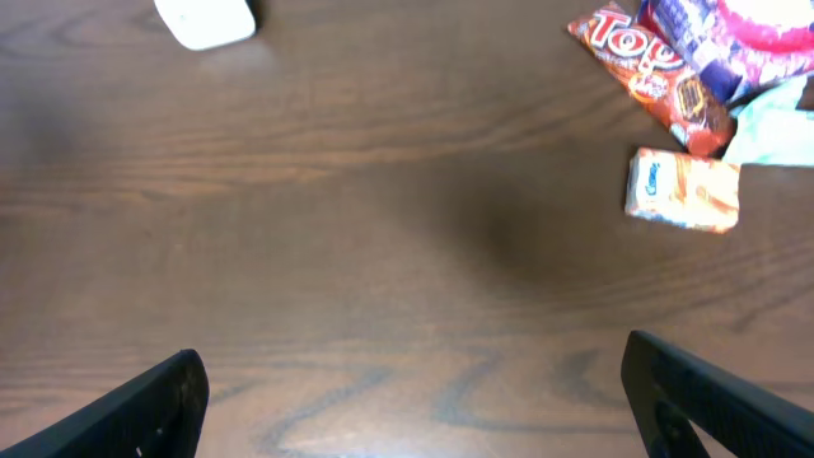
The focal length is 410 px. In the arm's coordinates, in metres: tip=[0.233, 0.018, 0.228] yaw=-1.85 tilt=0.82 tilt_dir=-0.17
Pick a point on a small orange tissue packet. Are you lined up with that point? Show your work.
Small orange tissue packet: pixel (682, 185)
Going straight down, the gripper lands at: (442, 391)
Offset right in the image ≈ 0.188 m
Offset up in the image ≈ 0.144 m
Image right, in the arm's axes = (cos(yaw), sin(yaw)) = (cos(-1.85), sin(-1.85)) = (-0.276, -0.961)
Image up, in the arm's axes = (-sin(yaw), cos(yaw)) = (0.961, -0.276)
Move = offset right × image right + offset up × image up = 0.188 × (-0.276, -0.961) + 0.144 × (0.961, -0.276) = (0.086, -0.220) m
Goal = tip + move = (0.233, 0.018) + (0.086, -0.220) = (0.319, -0.202) m
Length of the move = √(0.086² + (-0.220)²) = 0.236 m
Lined up (within 0.02 m)? 0.236 ≥ 0.02, so no
